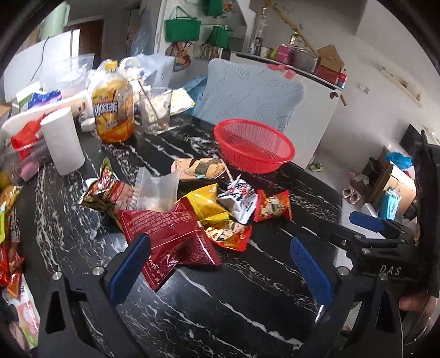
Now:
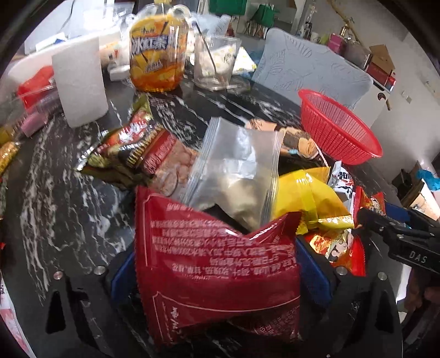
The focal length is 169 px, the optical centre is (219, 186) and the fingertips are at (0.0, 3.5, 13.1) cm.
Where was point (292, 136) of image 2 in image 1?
[204, 165]
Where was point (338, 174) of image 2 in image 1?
[235, 185]
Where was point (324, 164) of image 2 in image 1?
[228, 179]
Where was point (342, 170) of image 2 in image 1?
[240, 181]
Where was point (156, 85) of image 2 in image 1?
[115, 137]
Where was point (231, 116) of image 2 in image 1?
[166, 156]
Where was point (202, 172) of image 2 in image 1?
[136, 204]
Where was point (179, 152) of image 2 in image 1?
[127, 190]
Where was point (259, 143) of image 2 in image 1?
[163, 185]
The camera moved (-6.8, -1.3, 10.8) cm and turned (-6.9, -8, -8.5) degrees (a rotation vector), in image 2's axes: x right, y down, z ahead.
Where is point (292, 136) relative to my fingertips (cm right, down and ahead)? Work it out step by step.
Same point in image 1: (204, 165)
Lens distortion: too large to triangulate
Depth ≈ 19.0 cm
Right of the camera ≈ 9.1 cm
Down from the camera ≈ -6.2 cm
Offset = (right, down, depth) − fingertips = (9.1, -6.2, 19.0) − (0.0, 3.5, 13.1) = (9.1, -9.7, 5.9) cm
Between the fingers? no
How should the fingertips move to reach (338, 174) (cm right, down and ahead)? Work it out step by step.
Same point in image 1: (235, 185)
Lens distortion: too large to triangulate
Depth ≈ 15.4 cm
Right of the camera ≈ 13.2 cm
Down from the camera ≈ -1.4 cm
Offset = (right, down, depth) − fingertips = (13.2, -1.4, 15.4) − (0.0, 3.5, 13.1) = (13.2, -4.9, 2.3) cm
Between the fingers? no
